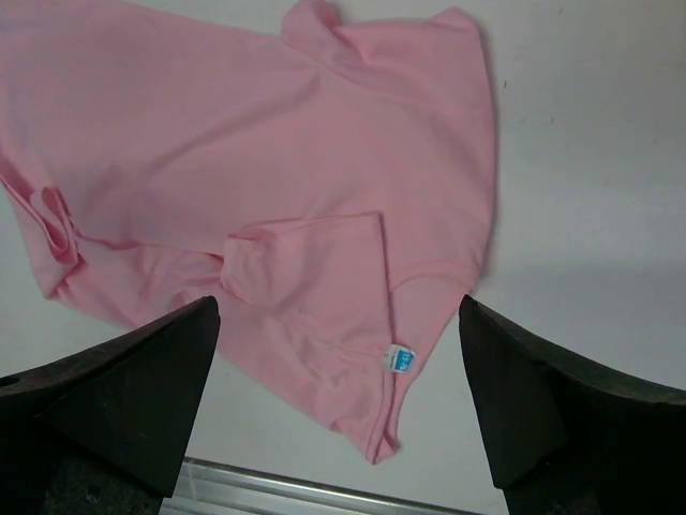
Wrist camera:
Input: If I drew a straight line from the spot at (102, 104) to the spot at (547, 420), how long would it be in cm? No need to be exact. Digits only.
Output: 52
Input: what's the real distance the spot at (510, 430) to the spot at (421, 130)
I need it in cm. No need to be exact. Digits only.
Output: 29
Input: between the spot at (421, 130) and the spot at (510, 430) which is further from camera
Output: spot at (421, 130)
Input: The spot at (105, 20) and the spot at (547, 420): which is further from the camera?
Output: spot at (105, 20)
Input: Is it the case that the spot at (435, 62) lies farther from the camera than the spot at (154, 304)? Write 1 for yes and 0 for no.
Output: 0
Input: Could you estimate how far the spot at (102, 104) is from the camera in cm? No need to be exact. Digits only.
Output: 45
